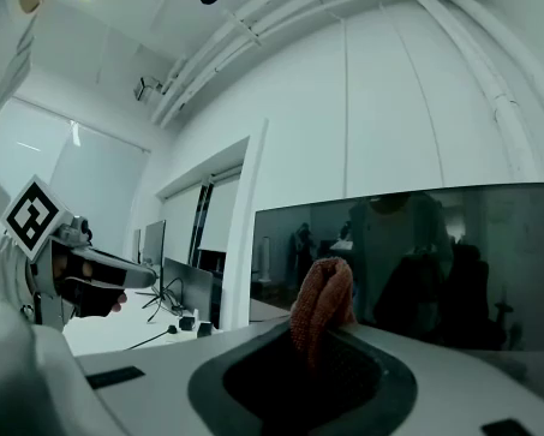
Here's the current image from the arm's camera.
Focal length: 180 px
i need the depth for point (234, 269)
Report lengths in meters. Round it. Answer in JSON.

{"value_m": 0.81}

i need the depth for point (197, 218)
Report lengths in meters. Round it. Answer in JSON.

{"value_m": 1.64}

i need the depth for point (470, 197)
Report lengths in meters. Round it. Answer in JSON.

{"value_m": 0.15}

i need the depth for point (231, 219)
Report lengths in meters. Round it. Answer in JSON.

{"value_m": 1.29}

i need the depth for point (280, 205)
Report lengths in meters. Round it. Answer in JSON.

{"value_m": 0.75}

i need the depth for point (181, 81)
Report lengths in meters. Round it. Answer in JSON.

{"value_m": 1.74}

